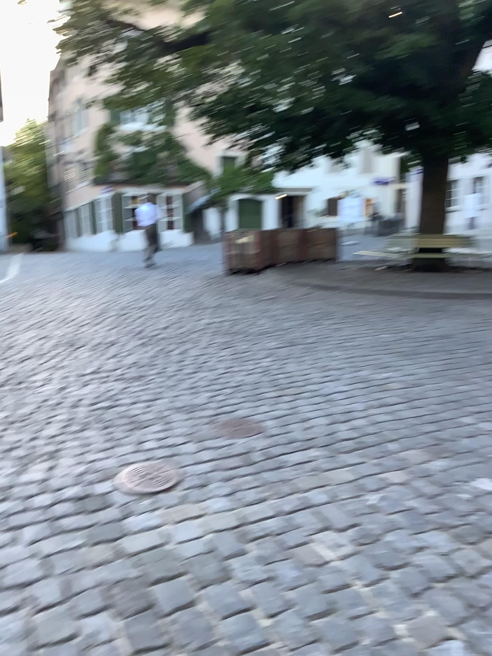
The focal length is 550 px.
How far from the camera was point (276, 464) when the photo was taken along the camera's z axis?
286 centimetres

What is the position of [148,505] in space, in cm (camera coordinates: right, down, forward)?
(-43, 83, 246)

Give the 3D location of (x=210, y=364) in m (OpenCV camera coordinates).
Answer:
(-0.31, 0.38, 4.80)

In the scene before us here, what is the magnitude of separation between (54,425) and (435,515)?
2.30 metres

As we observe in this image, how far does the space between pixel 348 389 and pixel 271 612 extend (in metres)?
2.38

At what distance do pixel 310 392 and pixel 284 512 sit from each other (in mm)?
1664

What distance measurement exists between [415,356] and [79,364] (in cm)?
300

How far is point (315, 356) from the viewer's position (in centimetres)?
494

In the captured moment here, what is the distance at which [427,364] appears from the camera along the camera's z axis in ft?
15.3

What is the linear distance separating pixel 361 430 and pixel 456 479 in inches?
28.1

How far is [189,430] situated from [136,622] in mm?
1631

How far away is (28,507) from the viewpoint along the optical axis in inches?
96.4

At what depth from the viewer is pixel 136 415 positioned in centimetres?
361

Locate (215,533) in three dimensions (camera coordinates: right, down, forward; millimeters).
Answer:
(-122, 870, 2238)

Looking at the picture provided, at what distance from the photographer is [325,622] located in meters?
1.74

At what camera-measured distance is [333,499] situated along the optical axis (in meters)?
2.48

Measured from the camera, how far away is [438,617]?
69.0 inches

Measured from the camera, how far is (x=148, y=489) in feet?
8.50
